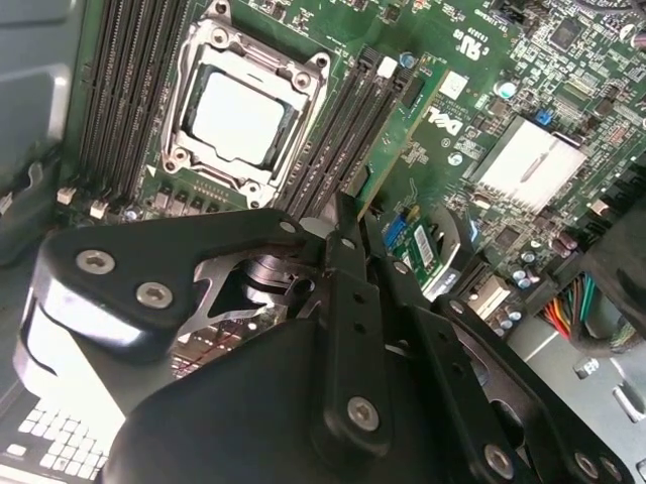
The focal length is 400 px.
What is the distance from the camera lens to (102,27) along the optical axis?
0.204 metres

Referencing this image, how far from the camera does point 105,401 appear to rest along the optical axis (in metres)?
0.068

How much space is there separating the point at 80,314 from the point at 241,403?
0.032m

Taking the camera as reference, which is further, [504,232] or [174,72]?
[504,232]

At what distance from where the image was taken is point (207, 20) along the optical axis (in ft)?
0.647

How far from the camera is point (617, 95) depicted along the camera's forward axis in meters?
0.210

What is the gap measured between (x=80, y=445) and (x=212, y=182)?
0.161 metres

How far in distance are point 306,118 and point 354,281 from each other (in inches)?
5.61

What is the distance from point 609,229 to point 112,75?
0.970ft

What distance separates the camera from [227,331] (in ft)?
0.968

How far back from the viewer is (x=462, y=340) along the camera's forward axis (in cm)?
11.5

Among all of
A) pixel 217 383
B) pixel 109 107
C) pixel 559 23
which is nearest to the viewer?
pixel 217 383

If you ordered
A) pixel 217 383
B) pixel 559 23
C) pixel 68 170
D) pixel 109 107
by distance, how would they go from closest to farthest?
pixel 217 383 → pixel 559 23 → pixel 109 107 → pixel 68 170

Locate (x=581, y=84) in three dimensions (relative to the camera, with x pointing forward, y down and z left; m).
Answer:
(0.209, -0.082, -0.137)

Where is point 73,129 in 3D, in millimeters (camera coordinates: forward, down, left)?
(235, -65, 147)

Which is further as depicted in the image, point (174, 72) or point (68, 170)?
point (68, 170)

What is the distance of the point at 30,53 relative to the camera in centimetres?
18.3

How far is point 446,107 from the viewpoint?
218 mm

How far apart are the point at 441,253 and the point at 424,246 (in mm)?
15

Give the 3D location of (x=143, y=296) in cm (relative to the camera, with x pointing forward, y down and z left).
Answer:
(7.2, 1.1, 3.2)

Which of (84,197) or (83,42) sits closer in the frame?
(83,42)

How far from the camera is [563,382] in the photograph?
24.2cm

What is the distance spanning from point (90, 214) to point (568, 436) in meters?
0.258
